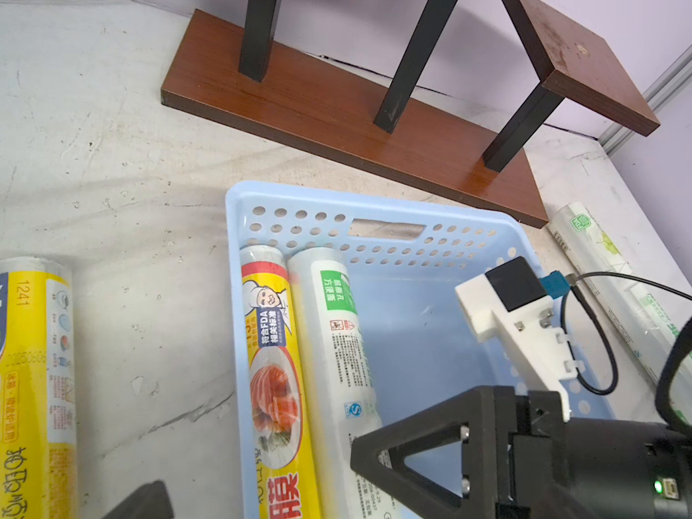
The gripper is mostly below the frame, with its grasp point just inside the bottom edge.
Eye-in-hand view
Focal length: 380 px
how far do the fingers have to go forward to get to the yellow-labelled plastic wrap roll located at (x=24, y=467)
Tell me briefly. Approx. 2.3 inches.
How far would my fingertips travel in a straight line to get to the light blue basket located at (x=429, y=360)? Tell me briefly. My estimate: 9.7 inches.
Compute the lateral displacement of the yellow-labelled plastic wrap roll located at (x=24, y=467) from the center of the fingertips. Tell me briefly. 6.0 inches to the left, approximately.
